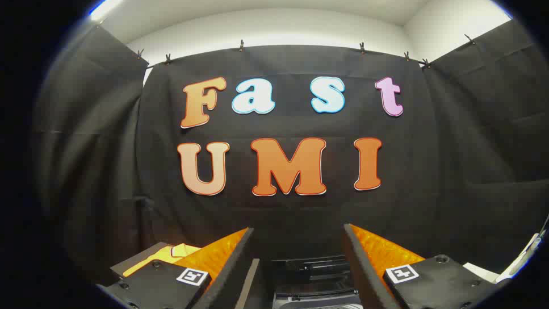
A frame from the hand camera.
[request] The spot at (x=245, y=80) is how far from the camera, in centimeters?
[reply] The depth is 96.0 centimeters.
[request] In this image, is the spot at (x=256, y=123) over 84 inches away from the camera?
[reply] no
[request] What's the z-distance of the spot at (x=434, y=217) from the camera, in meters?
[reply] It's about 0.828 meters away.
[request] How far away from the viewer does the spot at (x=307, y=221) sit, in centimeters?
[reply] I'd estimate 87.8 centimeters.
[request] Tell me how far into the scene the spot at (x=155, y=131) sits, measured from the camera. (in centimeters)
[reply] Somewhere near 91.9 centimeters.
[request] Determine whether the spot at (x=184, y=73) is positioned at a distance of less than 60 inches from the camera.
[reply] yes
